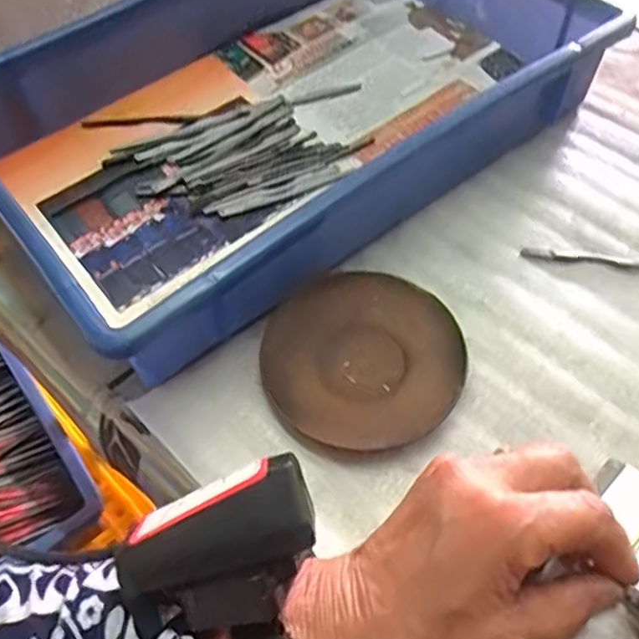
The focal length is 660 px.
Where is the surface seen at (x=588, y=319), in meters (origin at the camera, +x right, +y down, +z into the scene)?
(0.163, 0.000, 0.402)

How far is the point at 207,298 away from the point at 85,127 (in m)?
0.267

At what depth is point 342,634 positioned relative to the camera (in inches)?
9.19

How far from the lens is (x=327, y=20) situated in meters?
0.594

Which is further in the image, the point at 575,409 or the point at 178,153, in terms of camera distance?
the point at 178,153

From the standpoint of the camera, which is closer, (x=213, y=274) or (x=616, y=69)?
(x=213, y=274)

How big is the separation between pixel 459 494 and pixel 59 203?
14.72 inches

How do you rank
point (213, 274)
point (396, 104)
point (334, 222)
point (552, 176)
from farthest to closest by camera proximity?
point (396, 104)
point (552, 176)
point (334, 222)
point (213, 274)

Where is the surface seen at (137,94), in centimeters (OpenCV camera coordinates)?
(-15.0, -18.6, 53.9)

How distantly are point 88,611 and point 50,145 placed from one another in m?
0.387

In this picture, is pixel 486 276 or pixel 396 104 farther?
pixel 396 104

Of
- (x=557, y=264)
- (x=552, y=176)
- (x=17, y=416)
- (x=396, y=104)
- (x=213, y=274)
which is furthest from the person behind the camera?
(x=17, y=416)

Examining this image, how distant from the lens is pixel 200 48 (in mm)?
554

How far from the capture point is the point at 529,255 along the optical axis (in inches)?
17.03

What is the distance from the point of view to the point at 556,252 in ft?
1.415

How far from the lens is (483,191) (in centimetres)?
46.7

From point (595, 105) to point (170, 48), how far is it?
340 mm

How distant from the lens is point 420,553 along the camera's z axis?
0.233 m

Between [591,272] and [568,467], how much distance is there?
0.203m

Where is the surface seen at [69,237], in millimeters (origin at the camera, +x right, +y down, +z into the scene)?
(-176, -58, 462)

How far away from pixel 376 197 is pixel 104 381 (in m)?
0.200

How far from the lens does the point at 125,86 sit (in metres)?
0.533

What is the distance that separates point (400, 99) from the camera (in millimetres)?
524
